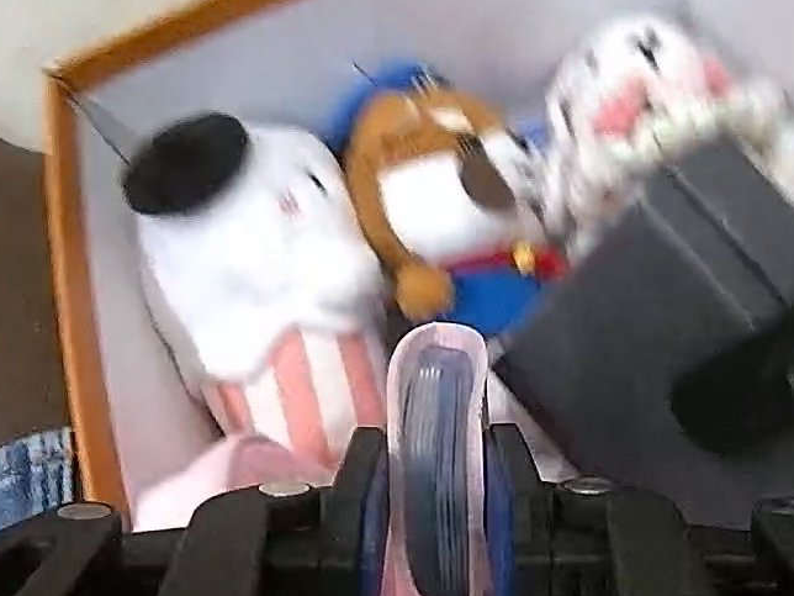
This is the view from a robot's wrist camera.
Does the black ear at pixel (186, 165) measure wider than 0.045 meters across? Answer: no
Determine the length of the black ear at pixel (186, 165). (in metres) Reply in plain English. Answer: around 0.036 meters
